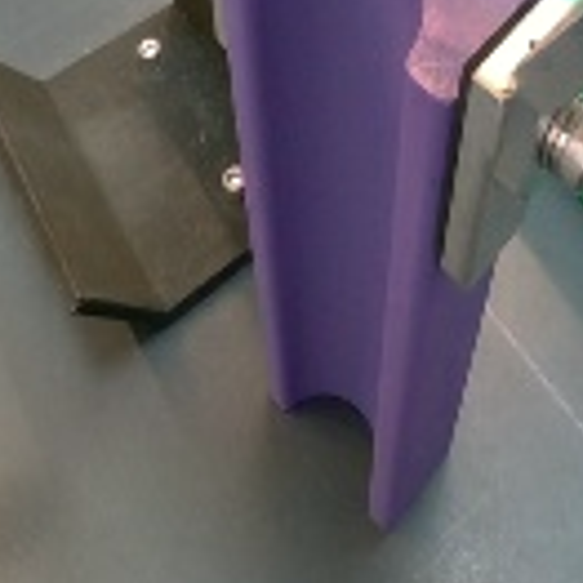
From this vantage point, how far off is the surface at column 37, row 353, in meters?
~0.269 meters
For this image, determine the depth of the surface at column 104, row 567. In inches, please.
~9.2 inches
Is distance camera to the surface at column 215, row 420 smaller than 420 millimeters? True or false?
true
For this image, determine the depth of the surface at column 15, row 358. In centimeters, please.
~26.9 centimeters
